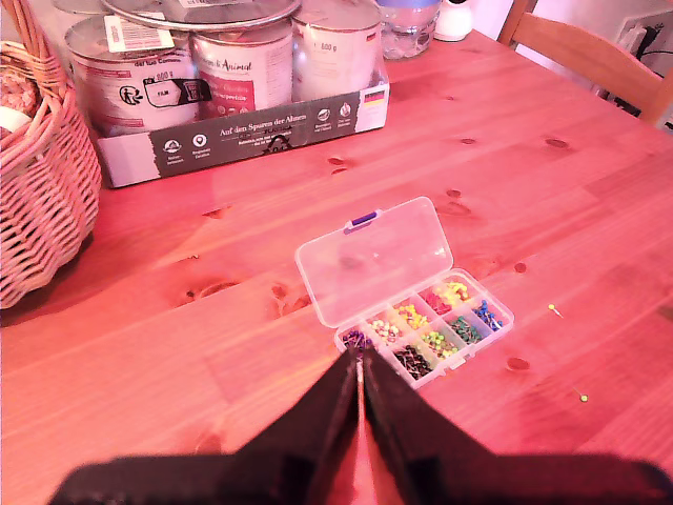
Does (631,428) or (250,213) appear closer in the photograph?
(631,428)

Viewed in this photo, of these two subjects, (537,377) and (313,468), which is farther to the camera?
(537,377)

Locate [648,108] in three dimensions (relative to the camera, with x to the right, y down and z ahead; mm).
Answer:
(435, -213, 681)

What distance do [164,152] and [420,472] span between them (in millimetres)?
434

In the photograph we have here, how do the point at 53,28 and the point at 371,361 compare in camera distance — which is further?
the point at 53,28

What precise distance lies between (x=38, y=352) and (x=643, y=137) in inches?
26.51

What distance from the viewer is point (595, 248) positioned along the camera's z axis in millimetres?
442

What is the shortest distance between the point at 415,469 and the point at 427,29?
723 millimetres

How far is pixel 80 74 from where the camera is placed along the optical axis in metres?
0.390

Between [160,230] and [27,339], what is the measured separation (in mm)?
130

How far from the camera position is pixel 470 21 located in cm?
75.6

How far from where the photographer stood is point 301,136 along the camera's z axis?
0.510 m

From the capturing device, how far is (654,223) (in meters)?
0.475

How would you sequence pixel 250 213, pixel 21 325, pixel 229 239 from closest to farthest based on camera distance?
pixel 21 325 → pixel 229 239 → pixel 250 213

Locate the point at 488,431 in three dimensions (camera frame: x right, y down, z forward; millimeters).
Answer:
(94, 112, 309)

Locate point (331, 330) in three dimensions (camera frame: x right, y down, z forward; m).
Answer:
(-0.009, 0.054, 0.355)

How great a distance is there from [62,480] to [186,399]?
78 mm

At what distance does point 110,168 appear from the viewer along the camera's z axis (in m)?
0.427

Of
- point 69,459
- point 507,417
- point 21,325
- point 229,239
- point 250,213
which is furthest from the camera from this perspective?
point 250,213

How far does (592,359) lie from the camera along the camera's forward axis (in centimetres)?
35.6

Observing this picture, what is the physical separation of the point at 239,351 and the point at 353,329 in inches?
3.27

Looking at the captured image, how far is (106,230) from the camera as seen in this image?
41.0 cm

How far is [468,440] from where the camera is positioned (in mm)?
84
